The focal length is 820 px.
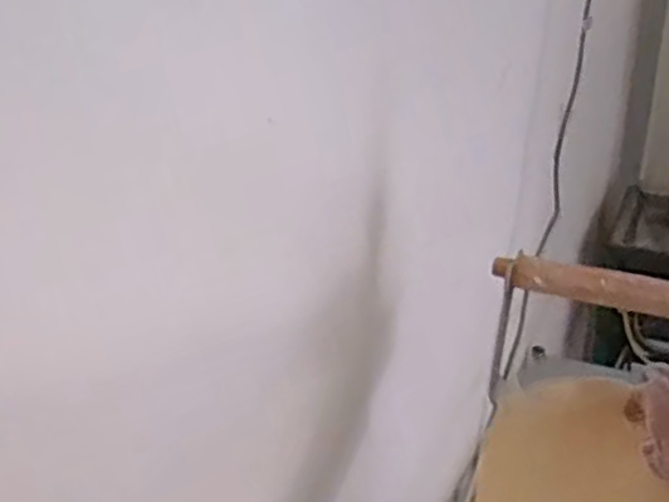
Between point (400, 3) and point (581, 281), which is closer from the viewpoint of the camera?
point (581, 281)

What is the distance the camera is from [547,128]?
1167mm

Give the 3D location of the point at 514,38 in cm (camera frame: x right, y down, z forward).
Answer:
(25.6, -30.2, 114.3)

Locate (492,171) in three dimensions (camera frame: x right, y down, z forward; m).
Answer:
(0.226, -0.113, 1.155)

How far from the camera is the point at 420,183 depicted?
1154 millimetres

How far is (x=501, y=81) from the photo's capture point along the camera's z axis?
1.17 metres

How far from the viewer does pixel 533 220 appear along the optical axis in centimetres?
118.4

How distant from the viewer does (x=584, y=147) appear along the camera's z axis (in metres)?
1.94

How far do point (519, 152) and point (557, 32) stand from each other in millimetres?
177

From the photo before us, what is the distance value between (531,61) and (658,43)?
165.2 centimetres

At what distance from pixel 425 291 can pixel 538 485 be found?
0.50 meters

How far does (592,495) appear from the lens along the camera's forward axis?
65.2 centimetres

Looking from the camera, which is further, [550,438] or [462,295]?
[462,295]

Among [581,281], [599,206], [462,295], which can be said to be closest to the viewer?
[581,281]

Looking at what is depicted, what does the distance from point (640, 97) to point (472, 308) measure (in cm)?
175.7

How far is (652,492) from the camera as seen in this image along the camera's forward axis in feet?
2.10

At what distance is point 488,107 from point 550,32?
0.453ft

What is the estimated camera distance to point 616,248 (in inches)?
79.05

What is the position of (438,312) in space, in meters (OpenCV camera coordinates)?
(0.146, 0.086, 1.137)

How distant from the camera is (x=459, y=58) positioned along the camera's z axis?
1.17 metres

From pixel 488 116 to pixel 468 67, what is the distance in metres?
0.08

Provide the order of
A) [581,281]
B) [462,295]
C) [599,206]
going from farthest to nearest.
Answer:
[599,206]
[462,295]
[581,281]
